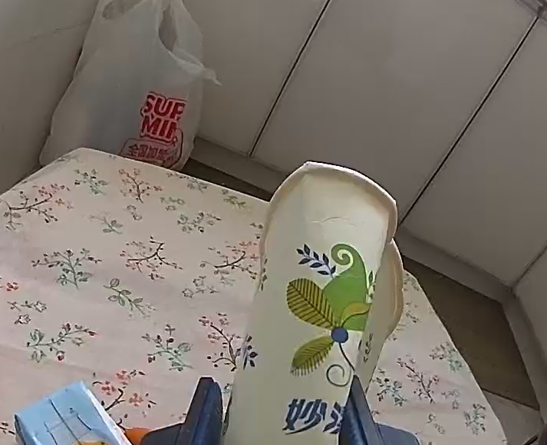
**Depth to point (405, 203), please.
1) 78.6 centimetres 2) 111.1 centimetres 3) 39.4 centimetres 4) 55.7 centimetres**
2

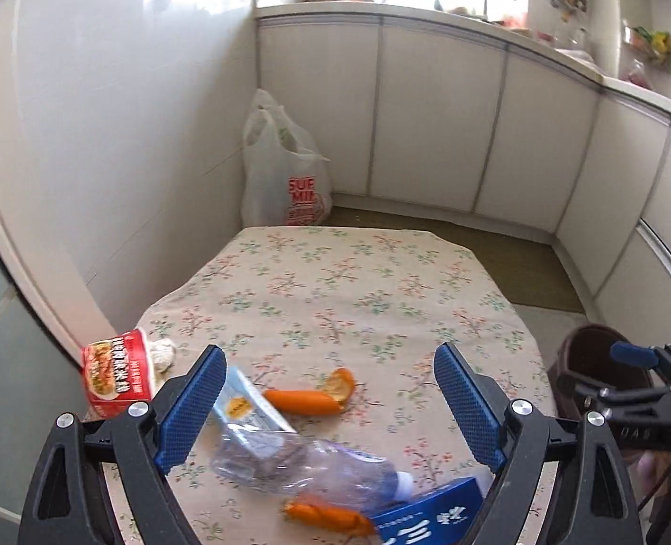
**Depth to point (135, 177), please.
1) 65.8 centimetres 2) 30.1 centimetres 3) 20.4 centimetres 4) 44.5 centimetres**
4

